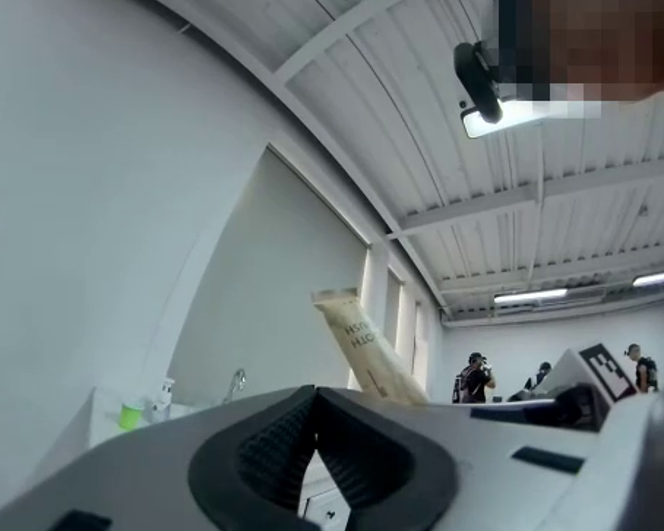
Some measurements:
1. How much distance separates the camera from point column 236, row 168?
1112 mm
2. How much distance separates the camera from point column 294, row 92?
1352 mm
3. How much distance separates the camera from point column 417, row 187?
2161 mm
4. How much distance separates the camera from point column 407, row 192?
2240 mm
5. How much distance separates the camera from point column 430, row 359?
3424 mm
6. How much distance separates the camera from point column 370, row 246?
2571 mm
